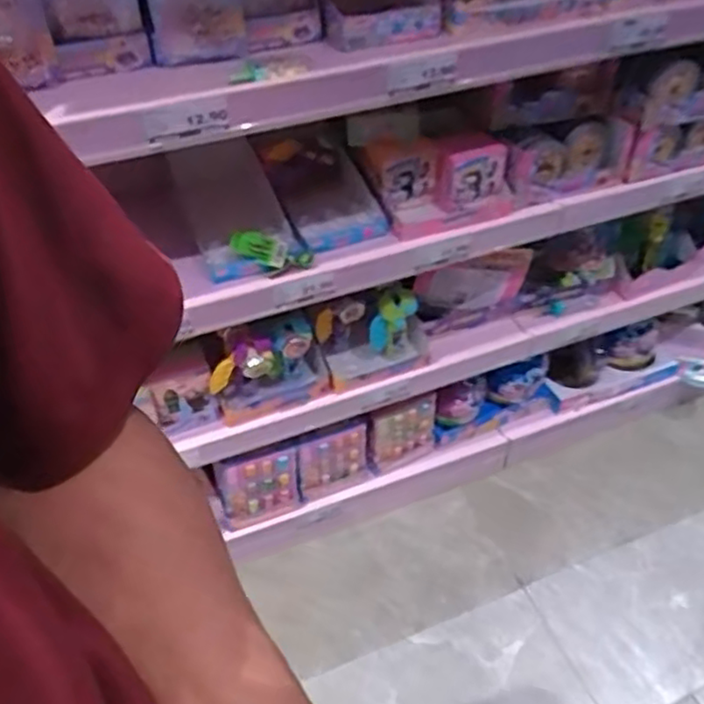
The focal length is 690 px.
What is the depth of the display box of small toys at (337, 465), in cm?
133.0
